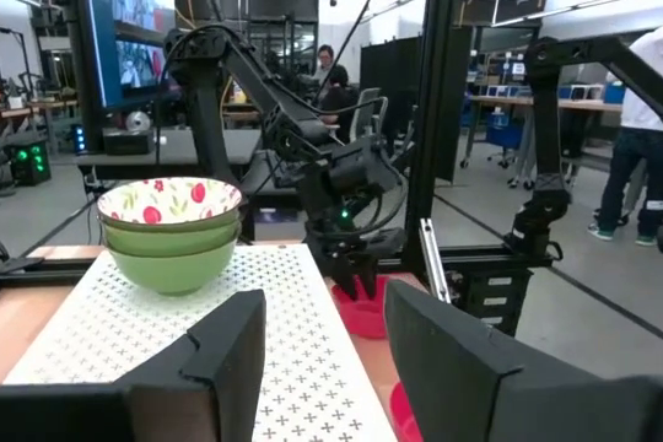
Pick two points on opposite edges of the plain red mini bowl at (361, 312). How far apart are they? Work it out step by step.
Physical size ≈ 7.4 cm
Edge pixels: (360, 283), (360, 335)
Size in pixels = 335 - 283 = 52 px
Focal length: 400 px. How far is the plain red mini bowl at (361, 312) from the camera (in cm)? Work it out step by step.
Depth = focal length · physical size / size in pixels = 400 · 7.4 / 52 = 56.9 cm
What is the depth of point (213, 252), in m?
0.321
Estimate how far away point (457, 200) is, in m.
4.134
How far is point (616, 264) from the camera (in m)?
2.911
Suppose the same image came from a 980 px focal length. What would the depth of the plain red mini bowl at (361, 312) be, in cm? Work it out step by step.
Depth = focal length · physical size / size in pixels = 980 · 7.4 / 52 = 139.5 cm
